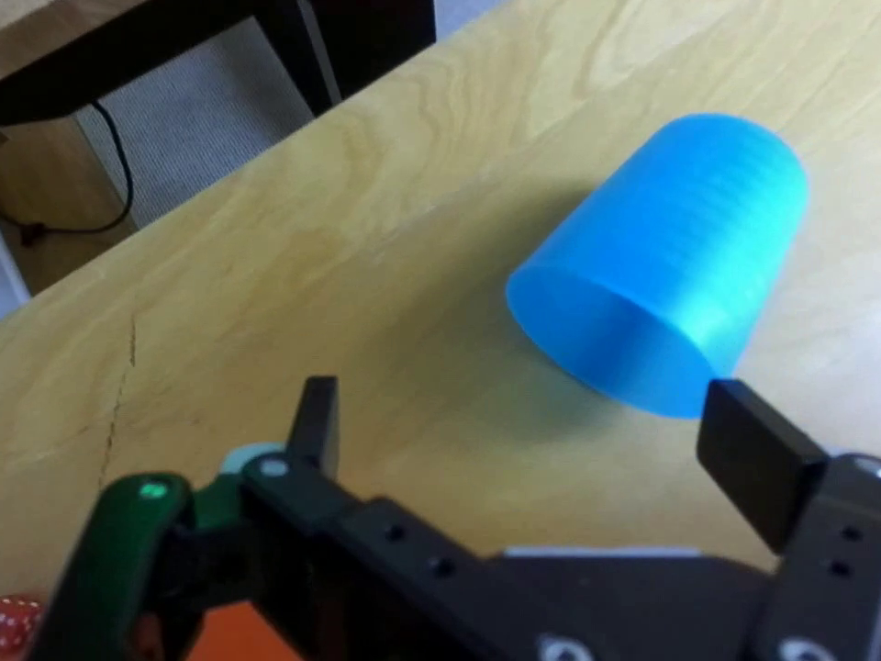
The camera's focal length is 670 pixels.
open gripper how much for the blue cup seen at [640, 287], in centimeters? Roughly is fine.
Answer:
6 centimeters
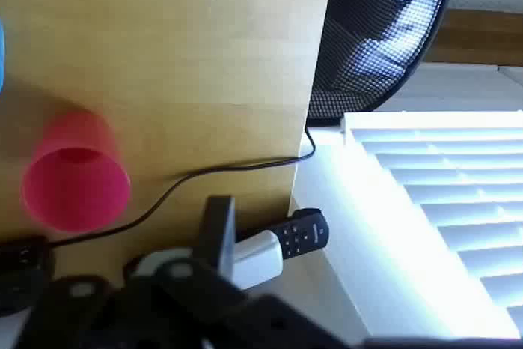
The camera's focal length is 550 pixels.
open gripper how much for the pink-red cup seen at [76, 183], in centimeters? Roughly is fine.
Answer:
8 centimeters
